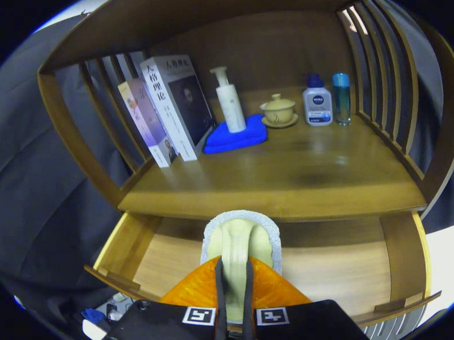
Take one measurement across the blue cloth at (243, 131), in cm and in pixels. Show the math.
Actual span: about 13.5 cm
Edges: (206, 141), (265, 126)
Apparent span = sqrt((265 - 206)^2 + (141 - 126)^2) = 61 px
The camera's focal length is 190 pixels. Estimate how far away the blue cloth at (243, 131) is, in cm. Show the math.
Depth = focal length * actual span / apparent span = 190 * 13.5 / 61 = 42.0 cm
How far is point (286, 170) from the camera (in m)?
0.298
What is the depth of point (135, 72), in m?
0.348
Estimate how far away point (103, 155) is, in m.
0.756
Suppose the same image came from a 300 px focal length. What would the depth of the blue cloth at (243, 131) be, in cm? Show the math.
Depth = focal length * actual span / apparent span = 300 * 13.5 / 61 = 66.4 cm
